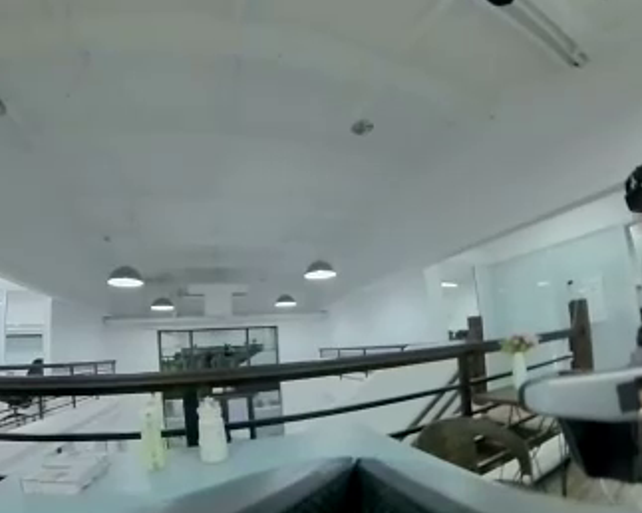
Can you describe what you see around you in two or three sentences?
I'm looking across a light-coloured surface with a couple of bottles on it, towards a dark railing in a bright white indoor space. Dome-shaped lamps hang from the ceiling, and there is a large dark-framed window or opening in the far wall. To the right are glass panels and a small bunch of flowers in a white vase.
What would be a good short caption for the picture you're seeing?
A bright, white-walled indoor space seen past a dark railing.
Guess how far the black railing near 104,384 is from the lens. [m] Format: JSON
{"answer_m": 0.96}
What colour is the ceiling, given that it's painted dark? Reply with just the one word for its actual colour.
White
